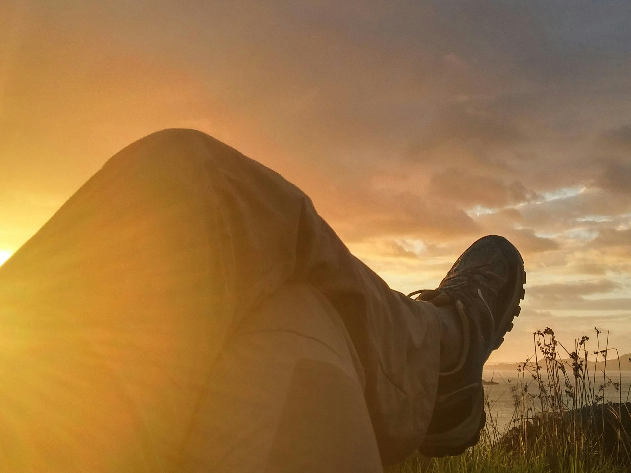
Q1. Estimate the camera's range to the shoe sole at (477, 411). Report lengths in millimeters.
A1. 749 mm.

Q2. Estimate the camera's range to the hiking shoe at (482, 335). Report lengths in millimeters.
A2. 793 mm.

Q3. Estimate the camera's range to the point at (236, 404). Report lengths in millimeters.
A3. 378 mm.

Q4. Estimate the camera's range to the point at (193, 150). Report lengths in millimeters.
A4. 420 mm.

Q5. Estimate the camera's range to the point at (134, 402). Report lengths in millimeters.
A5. 370 mm.

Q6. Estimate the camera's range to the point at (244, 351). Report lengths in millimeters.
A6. 396 mm.

